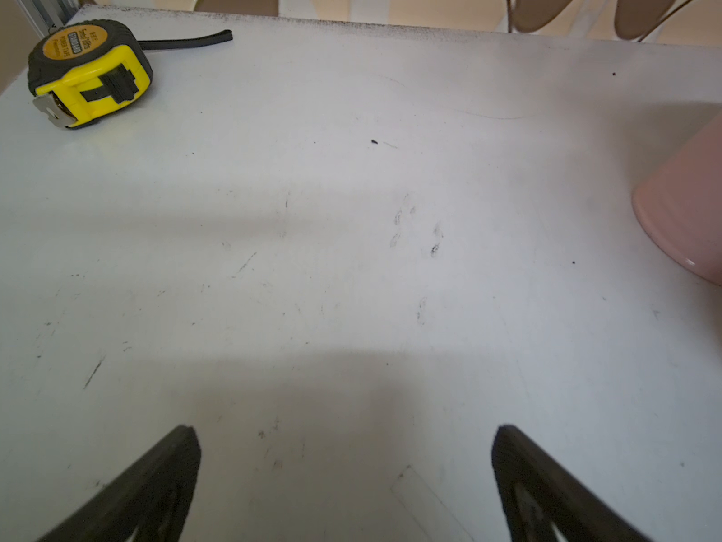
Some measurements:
Prompt: Judging from the image, how far is the surface at (641, 386) from the surface at (683, 329), in inches? Just the number.
Response: 2

Prompt: What's the z-distance of the surface at (683, 329) from the camera, in inches? Just the number.
Response: 7

Prompt: Work out how far the surface at (248, 242) is from the surface at (627, 392). Report lengths in inches. Just the number.
Response: 8

